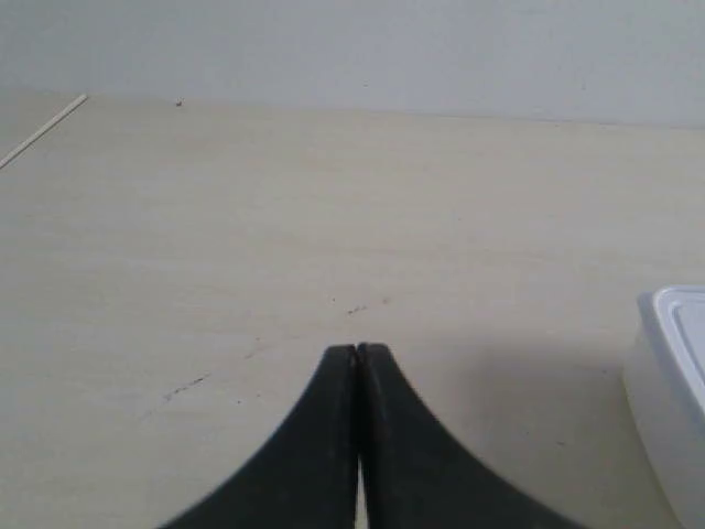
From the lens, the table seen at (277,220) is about 47.2 cm away.
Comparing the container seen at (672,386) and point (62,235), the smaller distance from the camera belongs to the container seen at (672,386).
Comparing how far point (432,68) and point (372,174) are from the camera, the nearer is point (372,174).
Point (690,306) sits 29.1 cm from the camera.
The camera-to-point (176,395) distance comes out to 31.9 cm.
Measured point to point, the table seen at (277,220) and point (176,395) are 19.0 cm apart.
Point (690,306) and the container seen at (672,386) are 5.2 cm apart.
